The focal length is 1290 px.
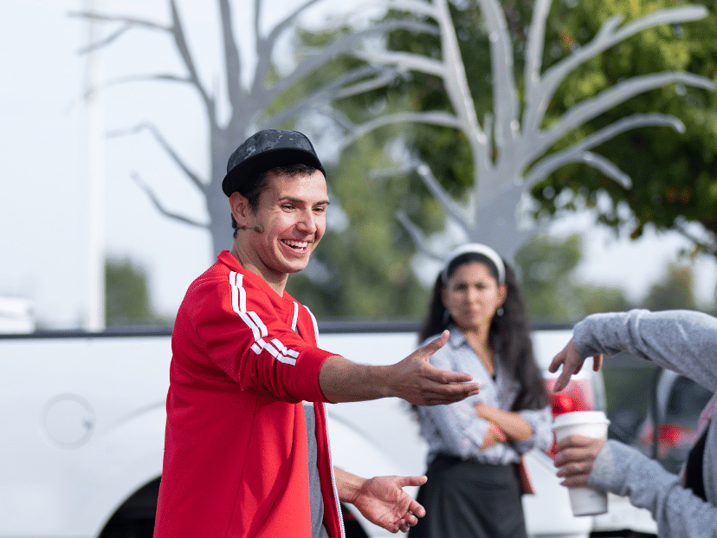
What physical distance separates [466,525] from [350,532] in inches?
26.6

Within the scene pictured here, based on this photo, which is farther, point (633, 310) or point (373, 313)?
point (373, 313)

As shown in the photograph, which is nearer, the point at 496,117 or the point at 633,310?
the point at 633,310

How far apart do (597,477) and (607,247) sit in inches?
399

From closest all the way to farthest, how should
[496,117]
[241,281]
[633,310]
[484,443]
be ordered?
[241,281] < [633,310] < [484,443] < [496,117]

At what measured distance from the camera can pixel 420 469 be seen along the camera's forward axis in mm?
5173

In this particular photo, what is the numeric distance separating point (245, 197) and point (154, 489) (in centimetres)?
273

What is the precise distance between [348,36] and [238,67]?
0.98 meters

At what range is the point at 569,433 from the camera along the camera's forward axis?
112 inches

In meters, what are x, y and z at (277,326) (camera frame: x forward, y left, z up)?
(2.58, 0.16, -0.11)

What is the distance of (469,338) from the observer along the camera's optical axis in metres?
5.02

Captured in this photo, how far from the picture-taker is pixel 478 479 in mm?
4758

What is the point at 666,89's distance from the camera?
11.1m

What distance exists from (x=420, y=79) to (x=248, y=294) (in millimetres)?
10339

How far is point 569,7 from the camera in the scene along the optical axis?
11737 mm

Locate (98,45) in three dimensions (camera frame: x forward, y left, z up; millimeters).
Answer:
(10602, 2128, 1824)

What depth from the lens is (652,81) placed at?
1050cm

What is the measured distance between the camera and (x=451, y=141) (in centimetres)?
1263

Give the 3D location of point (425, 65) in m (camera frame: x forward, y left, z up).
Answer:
(11.20, -0.57, 1.74)

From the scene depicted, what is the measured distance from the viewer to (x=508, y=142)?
10848 millimetres

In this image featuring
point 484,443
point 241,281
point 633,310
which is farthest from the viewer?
point 484,443

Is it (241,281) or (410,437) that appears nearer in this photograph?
(241,281)

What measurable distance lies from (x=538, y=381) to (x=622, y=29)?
21.4 feet
